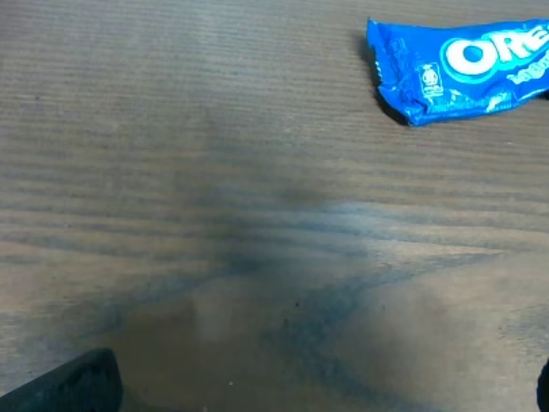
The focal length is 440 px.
Pixel (525, 346) lies at roughly 175 millimetres from the camera.
The distance from pixel (317, 141) to pixel (545, 305) is 129 millimetres.
The distance between the lens and pixel (545, 305) is 183 millimetres.
Pixel (296, 14) and pixel (525, 346) are 207 millimetres apart.
Pixel (442, 194) appears at a camera distance of 205 millimetres.
The distance of pixel (58, 382) from pixel (174, 321) is about 91 millimetres.
The distance from the camera to pixel (317, 141) is 213 millimetres.
The camera is separated from pixel (174, 321) by 172 millimetres.
